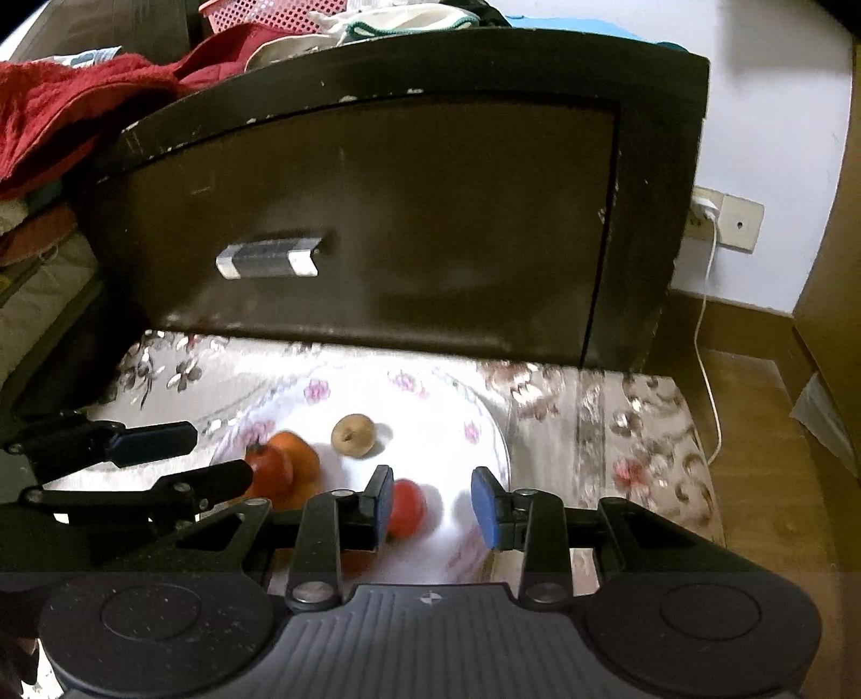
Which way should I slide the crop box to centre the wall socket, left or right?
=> right
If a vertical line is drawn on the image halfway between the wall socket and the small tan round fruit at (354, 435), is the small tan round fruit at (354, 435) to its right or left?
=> left
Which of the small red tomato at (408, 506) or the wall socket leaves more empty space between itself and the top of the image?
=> the small red tomato
